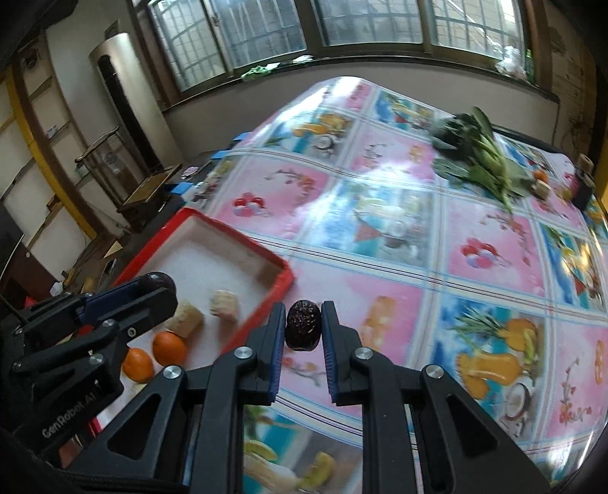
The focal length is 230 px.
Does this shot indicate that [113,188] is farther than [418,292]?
Yes

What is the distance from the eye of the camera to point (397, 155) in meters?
0.33

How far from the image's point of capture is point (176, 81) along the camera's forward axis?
139.4 cm

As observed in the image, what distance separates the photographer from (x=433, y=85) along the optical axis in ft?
2.57

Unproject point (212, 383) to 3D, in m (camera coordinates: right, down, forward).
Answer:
(-0.028, 0.042, 0.061)

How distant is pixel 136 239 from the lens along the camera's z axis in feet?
1.18

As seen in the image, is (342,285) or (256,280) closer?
(342,285)

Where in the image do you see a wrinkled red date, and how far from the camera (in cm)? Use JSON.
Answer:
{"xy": [303, 325], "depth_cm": 11.2}

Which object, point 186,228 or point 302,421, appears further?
point 186,228

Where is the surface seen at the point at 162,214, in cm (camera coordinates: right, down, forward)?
(-26.7, -7.0, 38.8)

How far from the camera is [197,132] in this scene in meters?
1.54

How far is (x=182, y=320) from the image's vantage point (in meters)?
0.19

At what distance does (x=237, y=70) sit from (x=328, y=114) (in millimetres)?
1379

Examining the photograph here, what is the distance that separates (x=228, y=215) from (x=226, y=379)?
10.93 inches

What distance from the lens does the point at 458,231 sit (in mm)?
218

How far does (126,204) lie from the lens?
4.051 ft

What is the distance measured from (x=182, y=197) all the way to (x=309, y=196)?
0.21 m

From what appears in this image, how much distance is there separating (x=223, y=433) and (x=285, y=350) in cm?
14.8
